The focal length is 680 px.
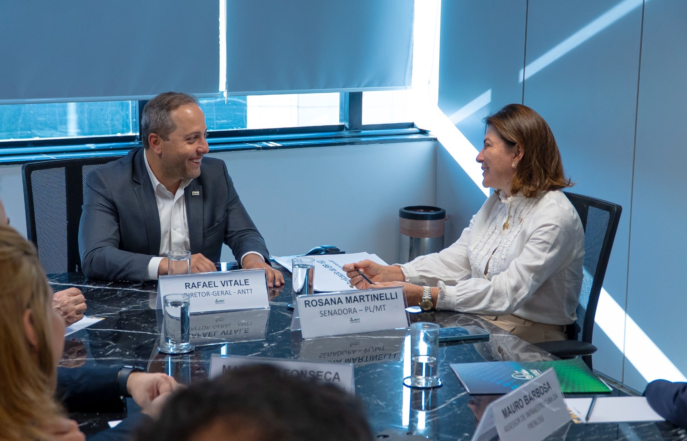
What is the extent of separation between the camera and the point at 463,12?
452 cm

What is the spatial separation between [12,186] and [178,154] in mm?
1645

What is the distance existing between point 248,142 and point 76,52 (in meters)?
1.18

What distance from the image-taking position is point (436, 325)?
4.92 feet

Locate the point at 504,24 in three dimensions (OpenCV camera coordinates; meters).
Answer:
(0.99, -1.20, 4.15)

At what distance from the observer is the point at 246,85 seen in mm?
4270

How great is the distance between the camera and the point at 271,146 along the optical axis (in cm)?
434

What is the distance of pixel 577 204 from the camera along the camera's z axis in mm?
2334

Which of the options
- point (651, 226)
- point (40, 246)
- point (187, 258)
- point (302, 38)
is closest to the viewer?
point (187, 258)

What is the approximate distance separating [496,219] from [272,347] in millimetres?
1128

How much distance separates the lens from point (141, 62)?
393cm

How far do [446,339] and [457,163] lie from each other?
3.01 metres

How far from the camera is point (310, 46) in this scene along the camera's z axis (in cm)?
437

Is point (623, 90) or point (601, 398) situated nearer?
point (601, 398)

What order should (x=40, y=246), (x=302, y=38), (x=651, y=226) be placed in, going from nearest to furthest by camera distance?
(x=40, y=246), (x=651, y=226), (x=302, y=38)

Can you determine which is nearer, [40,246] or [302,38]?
[40,246]

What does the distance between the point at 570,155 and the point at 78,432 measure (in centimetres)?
321

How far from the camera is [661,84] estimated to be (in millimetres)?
3166

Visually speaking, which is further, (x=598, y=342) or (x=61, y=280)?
(x=598, y=342)

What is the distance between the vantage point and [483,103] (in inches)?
173

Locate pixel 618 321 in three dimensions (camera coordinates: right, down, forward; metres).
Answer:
(1.42, 0.52, 3.49)

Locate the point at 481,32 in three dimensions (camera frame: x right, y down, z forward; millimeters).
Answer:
(893, -1215, 4363)

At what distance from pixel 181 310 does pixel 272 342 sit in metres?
0.26
